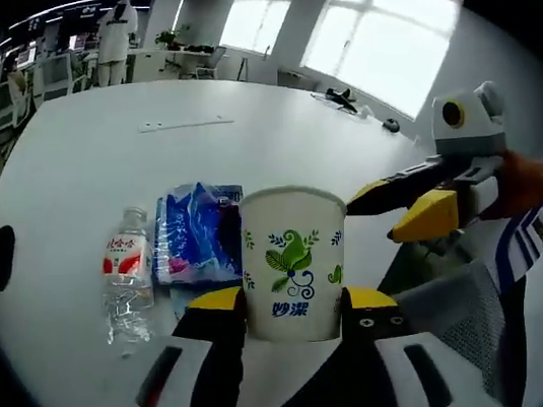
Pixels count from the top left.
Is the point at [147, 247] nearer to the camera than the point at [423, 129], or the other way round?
The point at [147, 247] is closest.
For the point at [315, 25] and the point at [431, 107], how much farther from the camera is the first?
That's about 0.57 m.
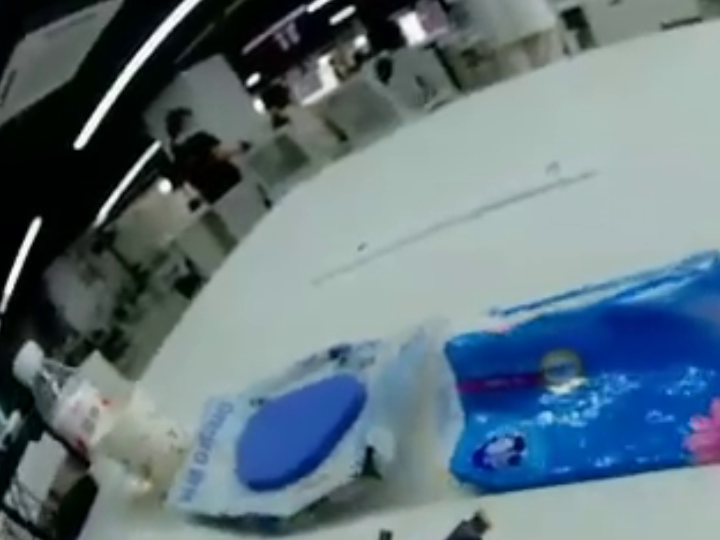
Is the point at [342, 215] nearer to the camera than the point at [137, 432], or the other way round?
The point at [137, 432] is closest.
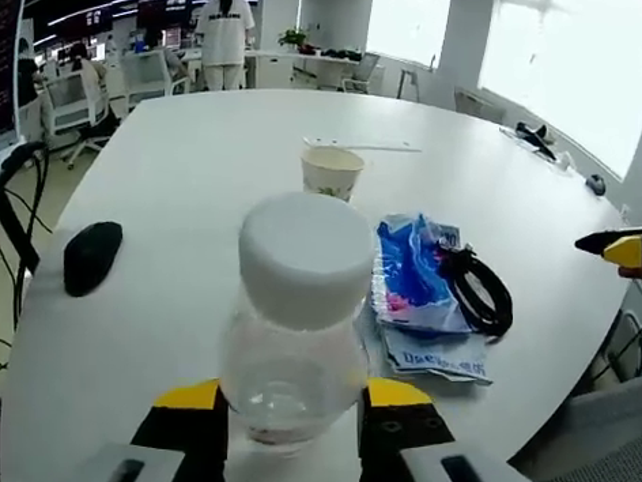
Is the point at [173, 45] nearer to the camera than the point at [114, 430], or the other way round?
The point at [114, 430] is closest.
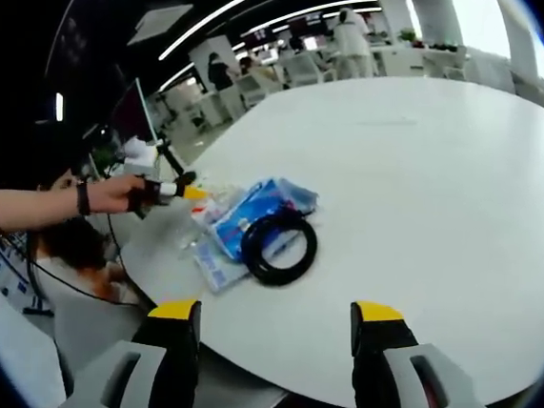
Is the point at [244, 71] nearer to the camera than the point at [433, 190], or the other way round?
The point at [433, 190] is closest.
